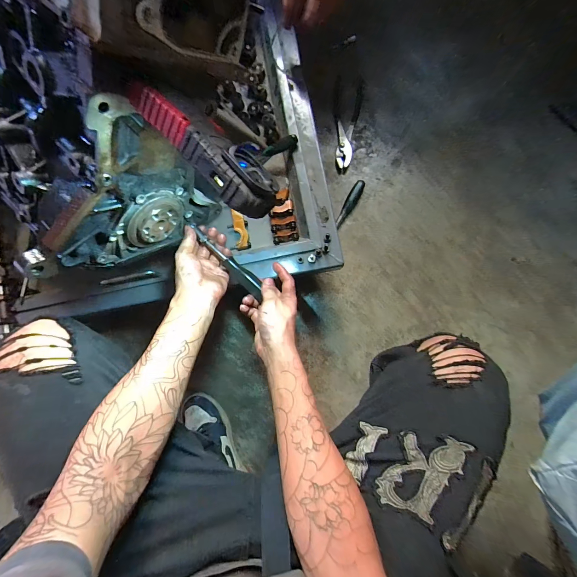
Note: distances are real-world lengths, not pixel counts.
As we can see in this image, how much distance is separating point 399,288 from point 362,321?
116mm

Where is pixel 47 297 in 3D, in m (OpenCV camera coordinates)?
(-0.491, 0.017, 0.590)

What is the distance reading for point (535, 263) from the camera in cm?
73.8

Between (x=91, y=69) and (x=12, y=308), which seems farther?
(x=12, y=308)

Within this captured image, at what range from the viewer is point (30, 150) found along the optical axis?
328mm

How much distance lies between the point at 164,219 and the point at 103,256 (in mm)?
88

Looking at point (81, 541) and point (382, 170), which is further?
point (382, 170)

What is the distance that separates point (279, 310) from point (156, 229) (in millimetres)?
203

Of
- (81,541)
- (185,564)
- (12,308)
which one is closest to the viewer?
(81,541)

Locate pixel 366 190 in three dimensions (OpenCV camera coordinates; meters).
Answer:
(0.186, -0.232, 0.686)

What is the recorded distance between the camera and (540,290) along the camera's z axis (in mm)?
663

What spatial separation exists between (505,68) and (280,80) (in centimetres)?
47.1

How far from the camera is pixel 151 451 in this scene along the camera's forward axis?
0.311 meters

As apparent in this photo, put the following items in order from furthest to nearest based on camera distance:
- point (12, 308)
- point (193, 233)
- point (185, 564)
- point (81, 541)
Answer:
point (12, 308), point (193, 233), point (185, 564), point (81, 541)

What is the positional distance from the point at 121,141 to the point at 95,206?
79mm

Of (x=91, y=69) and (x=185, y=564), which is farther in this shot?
(x=185, y=564)

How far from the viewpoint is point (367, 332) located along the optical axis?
0.659m

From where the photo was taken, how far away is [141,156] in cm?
32.1

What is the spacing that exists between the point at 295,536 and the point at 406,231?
0.602m

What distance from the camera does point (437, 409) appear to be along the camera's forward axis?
0.311m

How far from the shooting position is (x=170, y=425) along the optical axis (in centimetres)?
33.4

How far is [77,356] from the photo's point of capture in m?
0.350

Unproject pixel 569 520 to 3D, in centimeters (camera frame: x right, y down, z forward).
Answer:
(22.4, 18.5, 23.1)
